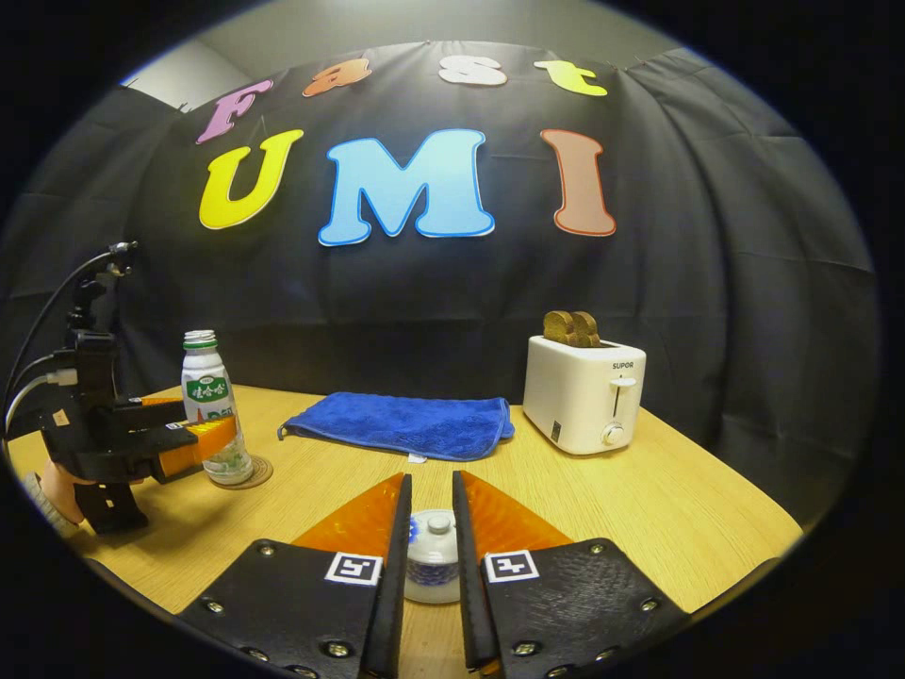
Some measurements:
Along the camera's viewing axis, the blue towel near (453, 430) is 0.425m out.
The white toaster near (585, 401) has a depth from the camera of 0.352m.
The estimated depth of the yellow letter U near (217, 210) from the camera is 0.571m.
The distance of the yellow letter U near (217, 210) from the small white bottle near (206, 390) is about 0.632m.
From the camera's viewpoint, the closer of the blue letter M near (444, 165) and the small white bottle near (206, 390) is the small white bottle.
